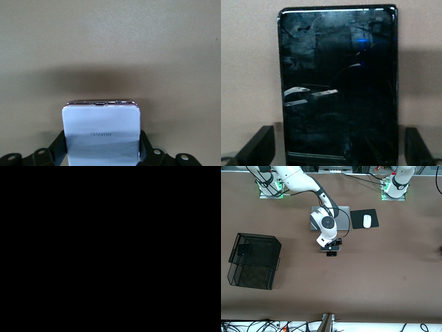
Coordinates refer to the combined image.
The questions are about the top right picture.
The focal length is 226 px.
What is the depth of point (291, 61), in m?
0.136
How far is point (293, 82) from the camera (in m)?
0.137
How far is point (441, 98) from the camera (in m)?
0.145
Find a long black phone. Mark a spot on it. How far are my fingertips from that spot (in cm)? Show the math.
Where the fingertips would meet: pixel (342, 132), depth ≈ 16.4 cm
Long black phone: pixel (338, 84), depth ≈ 13.4 cm
Forward = object depth − fingertip depth = 13.4 − 16.4 = -3.0 cm
Right of the fingertips ≈ 0.0 cm
Down from the fingertips ≈ -4.0 cm
Distance = √(forward² + right² + down²) = √((-3.0)² + 0.0² + (-4.0)²) = 5.0 cm
